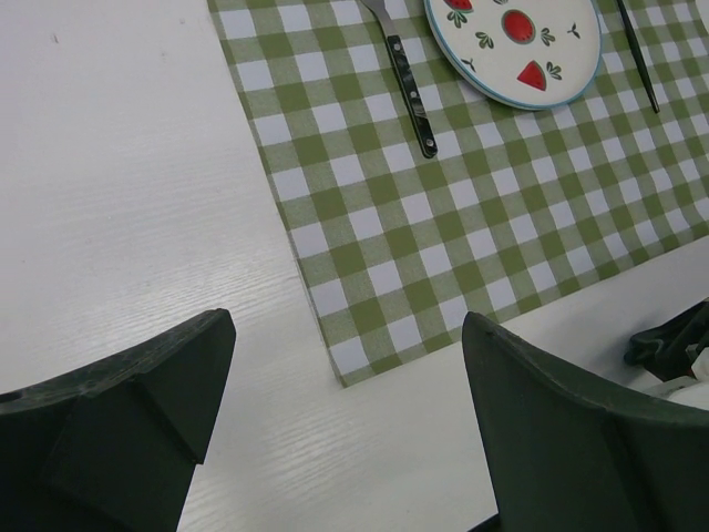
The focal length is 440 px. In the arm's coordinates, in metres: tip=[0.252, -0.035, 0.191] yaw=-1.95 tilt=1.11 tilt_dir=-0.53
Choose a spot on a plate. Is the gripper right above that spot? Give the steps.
Plate: pixel (527, 52)
Spot straight below the gripper: (281, 336)
Error right in the picture: about 0.234 m
Error up in the picture: about 0.291 m
Picture right, in the arm's axes = (cos(yaw), sin(yaw)) = (cos(-1.95), sin(-1.95)) = (-0.370, -0.929)
Picture up, in the arm's axes = (-sin(yaw), cos(yaw)) = (0.929, -0.370)
Move = error right * picture right + error up * picture up = 0.234 * (-0.370, -0.929) + 0.291 * (0.929, -0.370) = (0.184, -0.325) m
New position = tip + move = (0.252, -0.035) + (0.184, -0.325) = (0.436, -0.360) m
Length of the move = sqrt(0.184^2 + (-0.325)^2) = 0.373 m
Lined up (within 0.02 m)? 0.373 >= 0.02, so no
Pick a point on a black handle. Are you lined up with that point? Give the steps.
Black handle: pixel (404, 77)
Spot straight below the gripper: (281, 336)
Error right in the picture: about 0.097 m
Error up in the picture: about 0.231 m
Picture right, in the arm's axes = (cos(yaw), sin(yaw)) = (cos(-1.95), sin(-1.95)) = (-0.370, -0.929)
Picture up, in the arm's axes = (-sin(yaw), cos(yaw)) = (0.929, -0.370)
Move = error right * picture right + error up * picture up = 0.097 * (-0.370, -0.929) + 0.231 * (0.929, -0.370) = (0.179, -0.176) m
New position = tip + move = (0.252, -0.035) + (0.179, -0.176) = (0.431, -0.211) m
Length of the move = sqrt(0.179^2 + (-0.176)^2) = 0.251 m
Lined up (within 0.02 m)? 0.251 >= 0.02, so no
